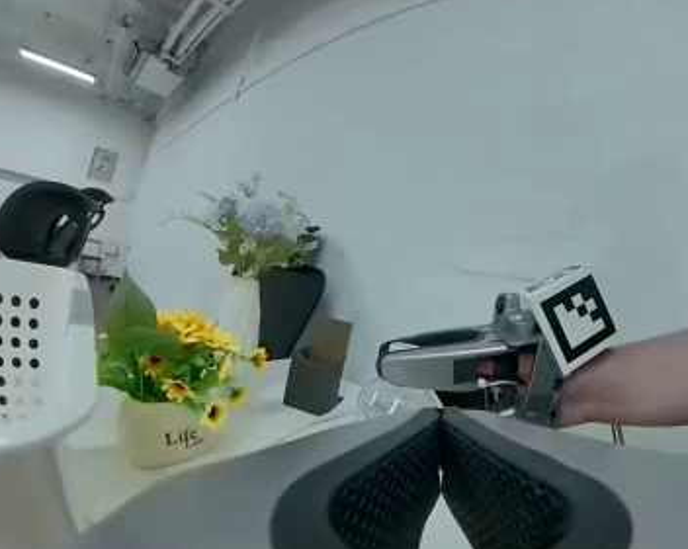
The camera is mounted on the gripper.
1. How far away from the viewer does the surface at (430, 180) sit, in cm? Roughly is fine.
~86 centimetres
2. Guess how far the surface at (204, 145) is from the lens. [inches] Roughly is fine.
~97 inches
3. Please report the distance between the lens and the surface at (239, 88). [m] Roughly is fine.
~2.15 metres
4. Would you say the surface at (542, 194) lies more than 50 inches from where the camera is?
Nope
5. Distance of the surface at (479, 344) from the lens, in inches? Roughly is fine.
~8 inches
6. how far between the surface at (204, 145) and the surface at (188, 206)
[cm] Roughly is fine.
~53 centimetres
